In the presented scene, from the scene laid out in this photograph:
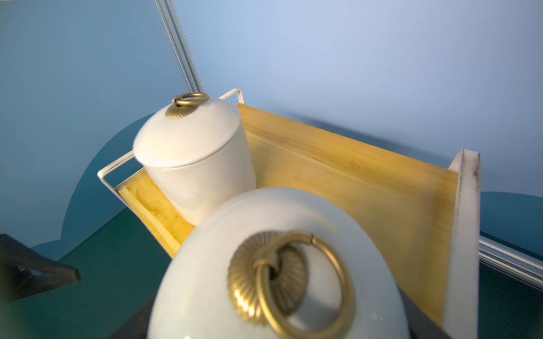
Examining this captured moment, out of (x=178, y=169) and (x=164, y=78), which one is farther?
(x=164, y=78)

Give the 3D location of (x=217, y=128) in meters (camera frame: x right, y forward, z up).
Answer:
(-0.032, 0.115, 0.020)

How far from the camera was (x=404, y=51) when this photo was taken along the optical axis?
301 millimetres

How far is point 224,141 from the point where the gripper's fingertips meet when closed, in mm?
71

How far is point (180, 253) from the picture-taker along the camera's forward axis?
0.07 metres

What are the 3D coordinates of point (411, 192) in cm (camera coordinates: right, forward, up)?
(11.4, 15.3, -2.2)

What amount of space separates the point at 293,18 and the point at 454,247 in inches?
15.53

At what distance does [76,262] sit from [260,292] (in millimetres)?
766

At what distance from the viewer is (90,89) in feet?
1.54

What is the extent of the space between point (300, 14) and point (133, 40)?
1.456ft

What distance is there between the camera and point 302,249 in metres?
0.06

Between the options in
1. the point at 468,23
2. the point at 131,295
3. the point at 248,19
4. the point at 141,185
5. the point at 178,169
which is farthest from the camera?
the point at 131,295

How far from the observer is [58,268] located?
0.18 meters

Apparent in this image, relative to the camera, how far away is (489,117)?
0.947ft

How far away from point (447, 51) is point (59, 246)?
0.97m

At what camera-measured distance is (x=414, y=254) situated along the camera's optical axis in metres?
0.12

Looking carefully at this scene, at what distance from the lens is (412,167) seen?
170 millimetres

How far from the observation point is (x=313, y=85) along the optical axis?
0.43m

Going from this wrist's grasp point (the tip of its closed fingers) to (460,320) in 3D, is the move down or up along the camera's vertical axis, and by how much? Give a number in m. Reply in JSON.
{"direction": "down", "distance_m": 0.019}

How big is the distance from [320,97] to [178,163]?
15.64 inches

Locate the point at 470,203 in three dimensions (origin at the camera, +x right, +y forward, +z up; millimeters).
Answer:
(136, 129, -26)

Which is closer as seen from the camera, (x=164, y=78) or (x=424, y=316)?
(x=424, y=316)

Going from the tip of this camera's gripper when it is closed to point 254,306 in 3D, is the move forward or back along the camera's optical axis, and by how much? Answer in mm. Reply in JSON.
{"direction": "back", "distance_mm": 41}

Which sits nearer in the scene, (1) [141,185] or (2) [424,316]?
(2) [424,316]

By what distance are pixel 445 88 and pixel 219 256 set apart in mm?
403

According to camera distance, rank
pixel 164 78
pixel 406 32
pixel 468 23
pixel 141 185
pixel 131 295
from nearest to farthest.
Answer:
pixel 141 185, pixel 468 23, pixel 406 32, pixel 131 295, pixel 164 78

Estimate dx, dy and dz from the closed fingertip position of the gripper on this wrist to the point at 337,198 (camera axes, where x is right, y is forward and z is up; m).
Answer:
(0.056, 0.066, 0.023)
